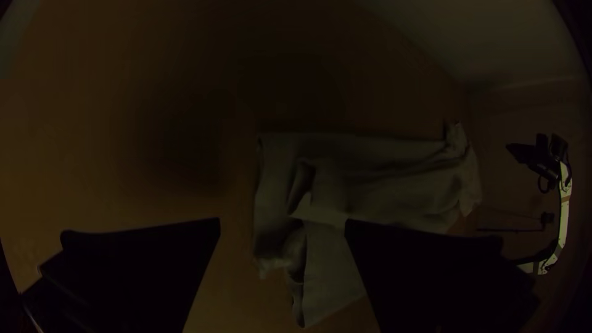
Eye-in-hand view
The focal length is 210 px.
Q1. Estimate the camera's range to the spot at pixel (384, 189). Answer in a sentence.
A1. The picture puts the spot at pixel (384, 189) at a depth of 215 mm.

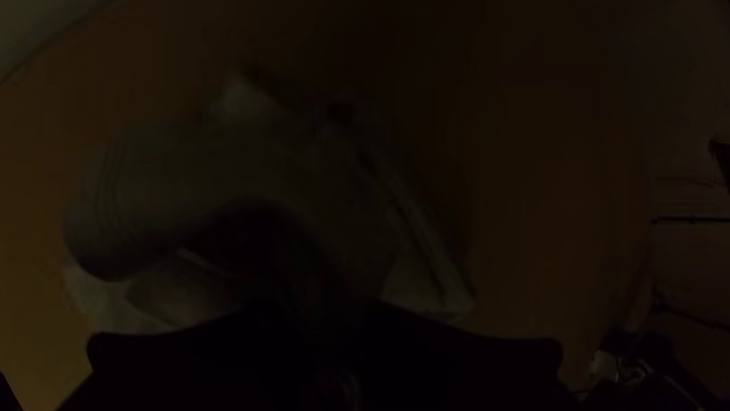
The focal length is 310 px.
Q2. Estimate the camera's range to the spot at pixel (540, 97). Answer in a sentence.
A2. The picture puts the spot at pixel (540, 97) at a depth of 309 mm.

